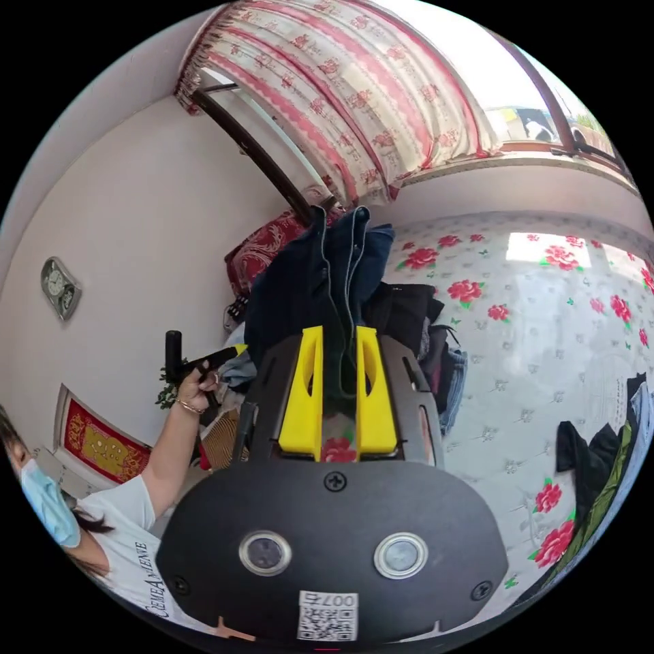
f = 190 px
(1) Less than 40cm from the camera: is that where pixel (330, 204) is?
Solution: no
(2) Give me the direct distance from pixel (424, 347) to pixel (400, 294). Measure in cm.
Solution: ~14.3cm
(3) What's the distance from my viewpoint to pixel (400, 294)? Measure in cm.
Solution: ~45.6cm
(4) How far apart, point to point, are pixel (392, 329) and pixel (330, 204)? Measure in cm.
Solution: ~100.3cm
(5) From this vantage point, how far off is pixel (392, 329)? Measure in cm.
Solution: ~41.0cm
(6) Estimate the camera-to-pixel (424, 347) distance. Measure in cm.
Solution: ~41.2cm
